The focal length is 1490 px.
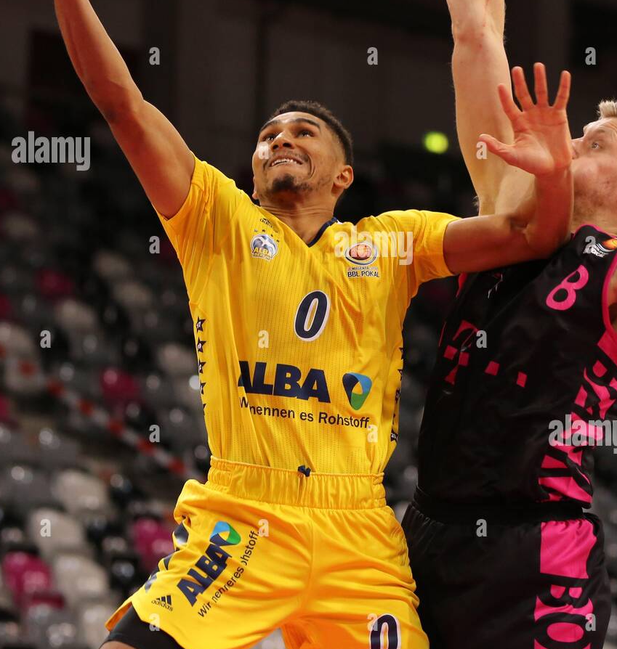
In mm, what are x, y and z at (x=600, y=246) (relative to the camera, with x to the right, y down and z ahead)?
(795, -212, 4027)

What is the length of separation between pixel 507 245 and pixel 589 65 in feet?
51.7

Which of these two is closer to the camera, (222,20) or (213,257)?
(213,257)

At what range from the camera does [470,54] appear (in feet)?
14.9

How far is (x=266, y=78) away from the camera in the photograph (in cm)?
1769

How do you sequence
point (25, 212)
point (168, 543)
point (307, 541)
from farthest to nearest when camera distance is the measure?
point (25, 212), point (168, 543), point (307, 541)

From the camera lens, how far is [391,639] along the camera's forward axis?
153 inches

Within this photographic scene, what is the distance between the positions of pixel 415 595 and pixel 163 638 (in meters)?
0.73

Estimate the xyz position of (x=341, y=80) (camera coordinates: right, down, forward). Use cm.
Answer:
(41, -303, 1839)

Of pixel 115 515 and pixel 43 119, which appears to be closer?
pixel 115 515

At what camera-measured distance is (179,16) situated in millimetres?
13783

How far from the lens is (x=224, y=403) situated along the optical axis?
3.96m

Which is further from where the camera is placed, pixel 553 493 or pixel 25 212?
pixel 25 212

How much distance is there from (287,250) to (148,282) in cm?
904

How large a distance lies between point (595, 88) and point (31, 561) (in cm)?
1289

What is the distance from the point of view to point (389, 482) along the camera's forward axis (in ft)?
37.0

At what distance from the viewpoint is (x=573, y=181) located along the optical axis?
4134 millimetres

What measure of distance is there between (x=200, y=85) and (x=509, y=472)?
1024cm

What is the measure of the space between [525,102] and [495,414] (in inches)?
32.9

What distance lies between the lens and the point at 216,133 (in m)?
16.2

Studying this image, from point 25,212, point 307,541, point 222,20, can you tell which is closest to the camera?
point 307,541

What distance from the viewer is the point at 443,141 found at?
19.0m

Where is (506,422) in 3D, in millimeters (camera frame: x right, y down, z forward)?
(531, 262, 3988)
